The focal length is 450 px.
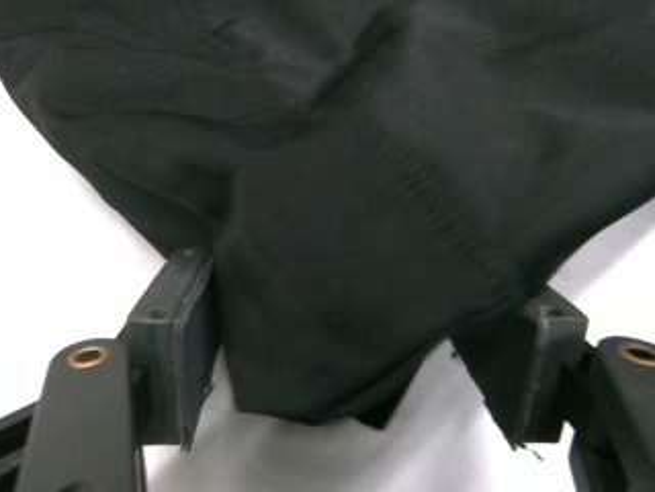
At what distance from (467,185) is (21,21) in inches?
4.85

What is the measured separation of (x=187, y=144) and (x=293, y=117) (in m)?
0.02

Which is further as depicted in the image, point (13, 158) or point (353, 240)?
point (13, 158)

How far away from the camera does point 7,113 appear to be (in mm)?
131

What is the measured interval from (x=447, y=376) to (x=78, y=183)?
114 mm

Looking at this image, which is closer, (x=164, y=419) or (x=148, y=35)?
(x=164, y=419)

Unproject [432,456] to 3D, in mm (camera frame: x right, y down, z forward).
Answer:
(24, 49, 105)

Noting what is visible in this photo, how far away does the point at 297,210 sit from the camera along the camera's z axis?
8.9 cm

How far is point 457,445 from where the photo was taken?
0.11 meters

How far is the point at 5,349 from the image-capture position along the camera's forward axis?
0.328 ft

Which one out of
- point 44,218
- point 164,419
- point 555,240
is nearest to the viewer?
point 164,419

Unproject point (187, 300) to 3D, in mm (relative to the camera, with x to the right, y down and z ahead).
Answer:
(-23, 9, 72)

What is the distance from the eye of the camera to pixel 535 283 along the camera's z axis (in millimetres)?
82

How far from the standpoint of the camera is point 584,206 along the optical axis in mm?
94

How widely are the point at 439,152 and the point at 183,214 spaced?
55mm

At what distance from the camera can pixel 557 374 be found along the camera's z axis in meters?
0.07

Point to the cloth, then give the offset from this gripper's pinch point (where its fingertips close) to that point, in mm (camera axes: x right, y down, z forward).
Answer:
(344, 154), offset (4, -26, -24)

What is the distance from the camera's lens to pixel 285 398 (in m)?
0.09
